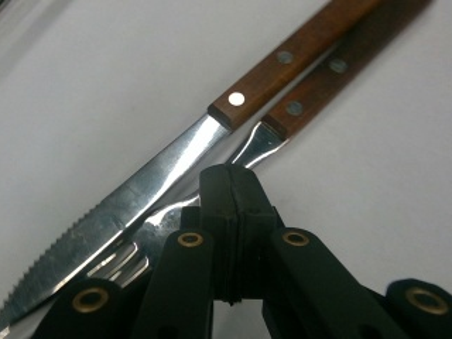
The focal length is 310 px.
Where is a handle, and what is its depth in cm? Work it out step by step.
Pixel: (298, 106)
Opposite edges: (336, 49), (357, 72)
Span in the image = sqrt((357 - 336)^2 + (72 - 49)^2) = 31 px
Actual span ≈ 1.2 cm
Distance = focal length * actual span / span in the image = 310 * 1.2 / 31 = 12.0 cm
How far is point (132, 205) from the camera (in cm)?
9.5
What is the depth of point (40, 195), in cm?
11.9
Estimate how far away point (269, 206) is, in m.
0.08
